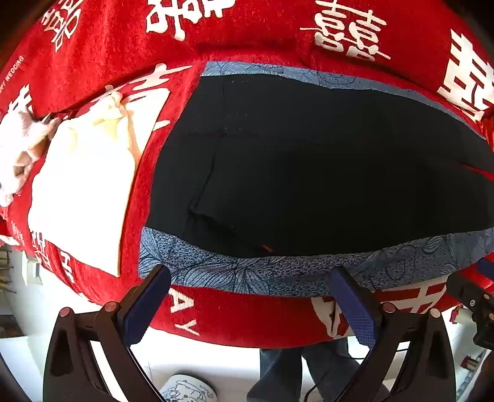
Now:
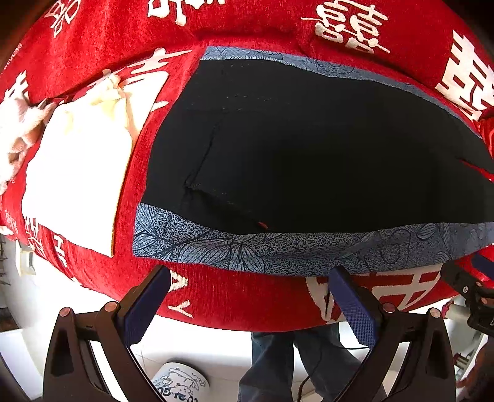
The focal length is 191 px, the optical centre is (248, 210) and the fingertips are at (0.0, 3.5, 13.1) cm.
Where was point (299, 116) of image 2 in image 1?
[301, 133]
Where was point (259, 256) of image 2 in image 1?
[264, 280]
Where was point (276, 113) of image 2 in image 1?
[278, 132]
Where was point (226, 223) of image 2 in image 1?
[230, 247]
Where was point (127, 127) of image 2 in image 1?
[130, 148]
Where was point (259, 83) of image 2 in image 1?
[260, 100]
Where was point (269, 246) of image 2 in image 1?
[273, 271]
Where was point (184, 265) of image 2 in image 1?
[189, 288]
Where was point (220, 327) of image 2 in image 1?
[227, 343]
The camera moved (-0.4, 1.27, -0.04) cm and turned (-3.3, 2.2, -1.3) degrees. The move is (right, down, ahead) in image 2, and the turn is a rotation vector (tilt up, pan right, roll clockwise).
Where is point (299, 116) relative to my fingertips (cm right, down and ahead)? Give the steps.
Match in image 1: (301, 133)
Lens distortion: too large to triangulate
Depth ≈ 22.2 cm
Right of the camera ≈ 6.6 cm
Down from the camera ≈ -12.2 cm
Offset = (right, down, depth) - fingertips = (6.6, -12.2, 22.2) - (0.0, 3.5, 13.1) = (6.6, -15.7, 9.1) cm
Would the fingertips close on that exact spot? no
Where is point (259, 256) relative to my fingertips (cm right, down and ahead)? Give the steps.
Match in image 1: (264, 280)
Lens distortion: too large to triangulate
Depth ≈ 17.3 cm
Right of the camera = (x - centre x) · depth / focal length = (259 - 248) · 17.3 / 191 = 1.0 cm
Down from the camera = (y - centre y) · depth / focal length = (256 - 210) · 17.3 / 191 = 4.2 cm
Offset = (right, down, depth) - fingertips = (1.0, 4.2, 17.3) - (0.0, 3.5, 13.1) = (1.0, 0.7, 4.2) cm
Would the fingertips close on that exact spot? no
